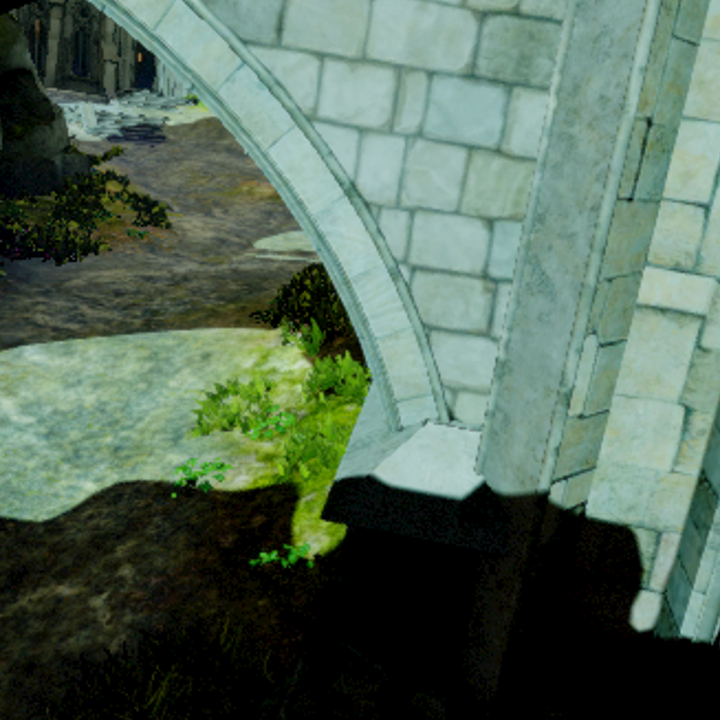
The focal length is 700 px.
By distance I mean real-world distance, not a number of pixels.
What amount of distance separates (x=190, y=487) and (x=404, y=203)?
4.21 meters

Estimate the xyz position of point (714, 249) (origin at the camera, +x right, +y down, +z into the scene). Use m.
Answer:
(2.21, -0.70, 4.17)

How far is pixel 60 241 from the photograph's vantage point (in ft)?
50.0

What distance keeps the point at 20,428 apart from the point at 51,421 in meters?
0.33

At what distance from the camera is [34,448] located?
8.37 meters

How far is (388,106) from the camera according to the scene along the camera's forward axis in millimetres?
4441

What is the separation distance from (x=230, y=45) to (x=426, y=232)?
1762mm

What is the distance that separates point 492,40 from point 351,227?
5.01ft

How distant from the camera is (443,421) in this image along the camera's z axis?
507cm

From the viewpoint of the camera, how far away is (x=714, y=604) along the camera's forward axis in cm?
453

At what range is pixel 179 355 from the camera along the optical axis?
1036 centimetres

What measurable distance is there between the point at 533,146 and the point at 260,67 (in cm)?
185

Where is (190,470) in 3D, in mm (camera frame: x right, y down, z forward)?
(-1756, 1093, 7806)

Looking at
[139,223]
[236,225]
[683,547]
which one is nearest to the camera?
[683,547]

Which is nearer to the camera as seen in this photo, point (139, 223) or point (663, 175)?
point (663, 175)

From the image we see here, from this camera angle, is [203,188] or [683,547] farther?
[203,188]

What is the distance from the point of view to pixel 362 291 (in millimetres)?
4899

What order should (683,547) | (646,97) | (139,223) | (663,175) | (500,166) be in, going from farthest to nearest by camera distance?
(139,223) > (683,547) > (500,166) > (663,175) > (646,97)

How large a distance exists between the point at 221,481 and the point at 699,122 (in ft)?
18.6

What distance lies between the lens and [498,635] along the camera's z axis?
4.92 m

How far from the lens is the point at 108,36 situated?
1489 inches

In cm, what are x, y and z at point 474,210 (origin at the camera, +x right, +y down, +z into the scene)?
(77, -102, 458)

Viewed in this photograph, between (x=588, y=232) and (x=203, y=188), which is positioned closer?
(x=588, y=232)
